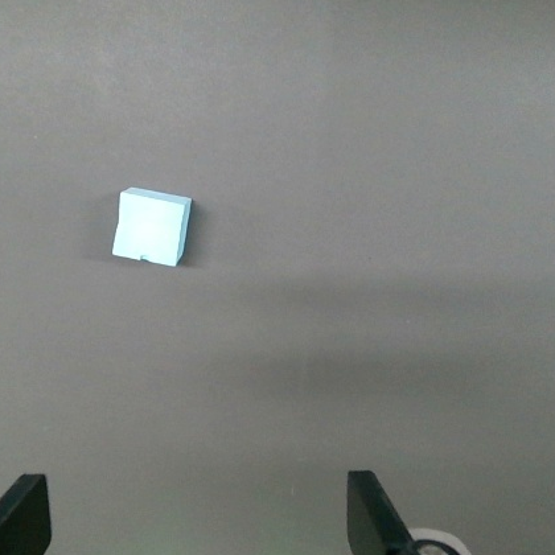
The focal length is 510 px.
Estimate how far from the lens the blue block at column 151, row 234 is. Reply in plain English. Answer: The blue block at column 151, row 234 appears at a camera distance of 47.3 centimeters.
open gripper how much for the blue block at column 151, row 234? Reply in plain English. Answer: Side to side, the width of the blue block at column 151, row 234 is about 6.2 centimeters.
